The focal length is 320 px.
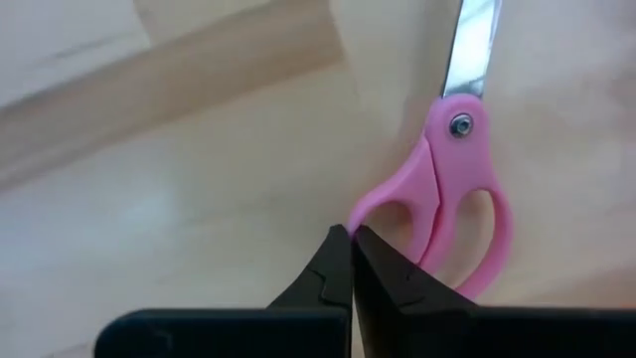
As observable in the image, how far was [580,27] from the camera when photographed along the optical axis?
9.8 centimetres

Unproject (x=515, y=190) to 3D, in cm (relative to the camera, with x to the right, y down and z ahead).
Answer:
(7.0, 0.3, 11.4)

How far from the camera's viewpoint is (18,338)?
12.4 centimetres

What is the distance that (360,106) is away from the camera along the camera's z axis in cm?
10.2

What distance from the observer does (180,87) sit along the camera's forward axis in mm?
98

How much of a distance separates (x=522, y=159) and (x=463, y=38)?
0.156 ft

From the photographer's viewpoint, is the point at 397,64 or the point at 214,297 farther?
the point at 214,297

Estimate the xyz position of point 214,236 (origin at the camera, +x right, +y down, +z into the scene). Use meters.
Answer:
(-0.038, 0.019, 0.114)

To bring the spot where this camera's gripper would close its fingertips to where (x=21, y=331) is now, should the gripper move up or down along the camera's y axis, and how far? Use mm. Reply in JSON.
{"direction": "down", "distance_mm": 39}

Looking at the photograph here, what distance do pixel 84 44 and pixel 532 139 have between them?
144 millimetres

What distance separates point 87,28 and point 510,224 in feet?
0.483

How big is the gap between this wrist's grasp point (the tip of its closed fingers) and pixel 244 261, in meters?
0.040

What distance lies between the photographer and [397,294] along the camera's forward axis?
63 mm

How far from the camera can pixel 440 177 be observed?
102 mm

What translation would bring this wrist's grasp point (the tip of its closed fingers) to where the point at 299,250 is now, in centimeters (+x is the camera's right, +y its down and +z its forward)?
(-1.8, 0.6, 0.8)

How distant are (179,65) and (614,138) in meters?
0.146

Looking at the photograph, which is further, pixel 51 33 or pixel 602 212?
pixel 602 212

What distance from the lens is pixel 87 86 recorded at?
0.096m

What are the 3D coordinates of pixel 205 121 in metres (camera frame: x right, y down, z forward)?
(-0.036, -0.019, 0.101)

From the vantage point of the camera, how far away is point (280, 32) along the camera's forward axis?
94 millimetres

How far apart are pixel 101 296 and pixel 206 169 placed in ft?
0.219

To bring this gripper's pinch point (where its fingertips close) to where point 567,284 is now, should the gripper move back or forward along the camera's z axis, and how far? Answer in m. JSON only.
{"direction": "forward", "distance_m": 0.019}

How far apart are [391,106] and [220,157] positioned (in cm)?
5.8

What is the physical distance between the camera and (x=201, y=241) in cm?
11.5
